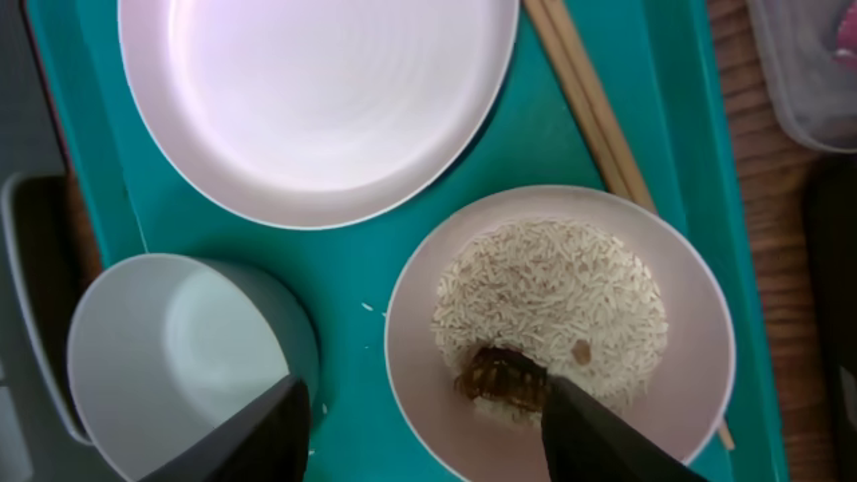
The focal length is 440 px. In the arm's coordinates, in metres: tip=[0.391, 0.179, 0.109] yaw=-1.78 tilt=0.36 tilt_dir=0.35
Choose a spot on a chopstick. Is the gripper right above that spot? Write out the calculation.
Chopstick: at (564, 46)
Where the gripper would land: (469, 290)
Offset right in the picture ≈ 0.036 m
Offset up in the picture ≈ 0.103 m
Picture right, in the arm's axes = (cos(yaw), sin(yaw)) = (cos(-1.78), sin(-1.78)) = (-0.208, -0.978)
Picture up, in the arm's axes = (-sin(yaw), cos(yaw)) = (0.978, -0.208)
Move = offset right * picture right + offset up * picture up = 0.036 * (-0.208, -0.978) + 0.103 * (0.978, -0.208) = (0.093, -0.057) m
Goal = tip + move = (0.391, 0.179) + (0.093, -0.057) = (0.484, 0.122) m
Distance to move = sqrt(0.093^2 + (-0.057)^2) = 0.109 m
Lined up (within 0.02 m)? 0.109 >= 0.02, so no
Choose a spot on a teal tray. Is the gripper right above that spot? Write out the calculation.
Teal tray: at (647, 35)
Where the gripper would land: (469, 290)
Offset right in the picture ≈ 0.069 m
Offset up in the picture ≈ 0.107 m
Picture right, in the arm's axes = (cos(yaw), sin(yaw)) = (cos(-1.78), sin(-1.78)) = (-0.208, -0.978)
Picture up, in the arm's axes = (-sin(yaw), cos(yaw)) = (0.978, -0.208)
Move = offset right * picture right + offset up * picture up = 0.069 * (-0.208, -0.978) + 0.107 * (0.978, -0.208) = (0.090, -0.090) m
Goal = tip + move = (0.391, 0.179) + (0.090, -0.090) = (0.481, 0.089) m
Distance to move = sqrt(0.090^2 + (-0.090)^2) = 0.127 m
Lined up (within 0.02 m)? 0.127 >= 0.02, so no
